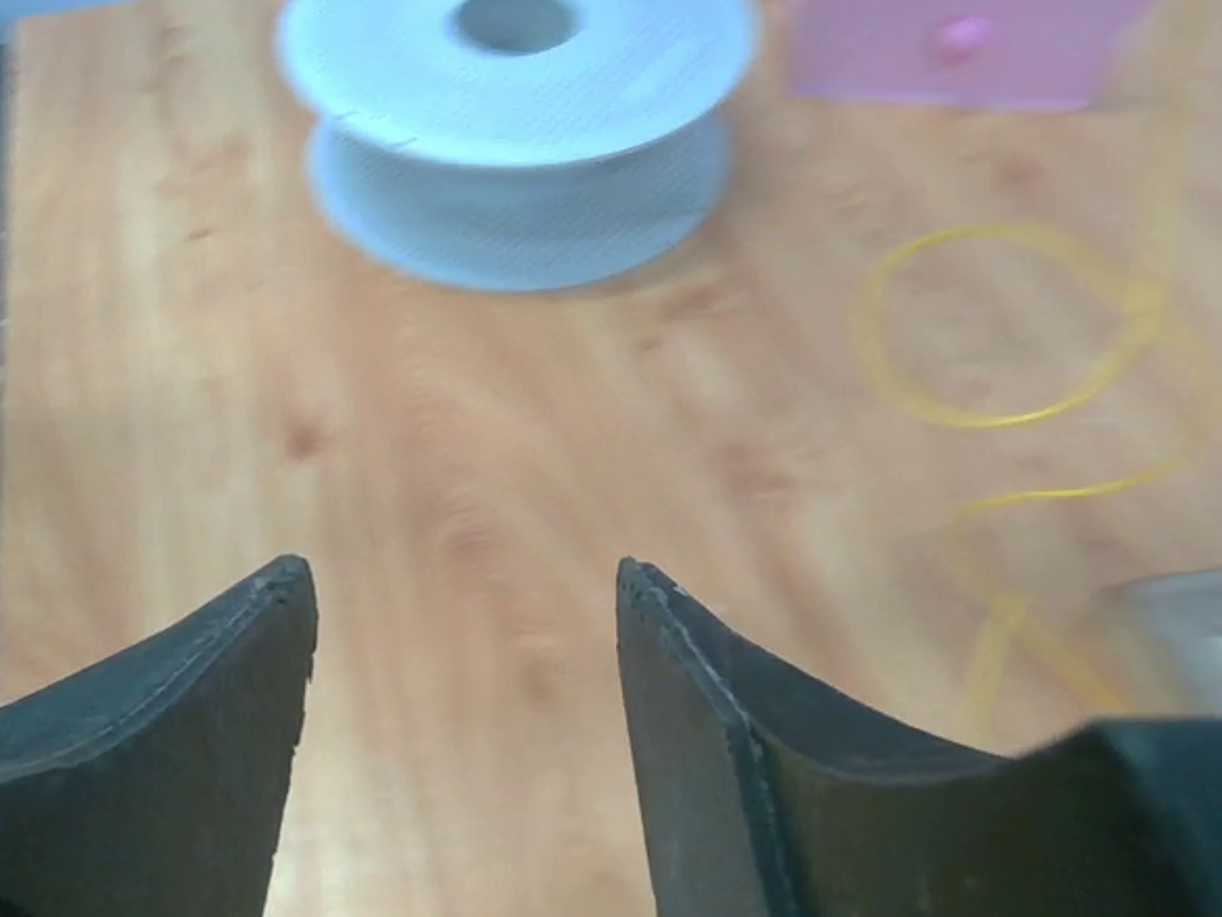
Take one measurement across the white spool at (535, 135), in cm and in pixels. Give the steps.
Physical span ≈ 20.0 cm
Edge pixels: (314, 135), (727, 135)
Span in the image = 727 - 314 = 413 px
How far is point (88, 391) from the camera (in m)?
0.354
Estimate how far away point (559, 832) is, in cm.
25.9
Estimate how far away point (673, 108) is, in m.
0.339
